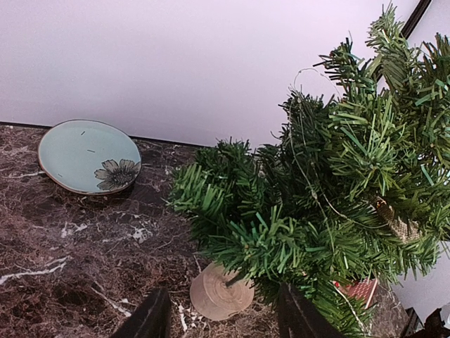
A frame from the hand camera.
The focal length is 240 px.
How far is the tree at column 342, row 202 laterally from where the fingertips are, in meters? 0.080 to the right
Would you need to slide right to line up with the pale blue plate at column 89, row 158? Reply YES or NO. NO
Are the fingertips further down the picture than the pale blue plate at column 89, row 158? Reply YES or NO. YES
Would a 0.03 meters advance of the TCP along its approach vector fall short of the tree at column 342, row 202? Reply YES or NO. YES
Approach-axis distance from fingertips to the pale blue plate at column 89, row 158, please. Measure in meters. 0.309
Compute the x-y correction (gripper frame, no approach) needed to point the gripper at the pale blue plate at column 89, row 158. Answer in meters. 0.242 to the left and 0.055 down
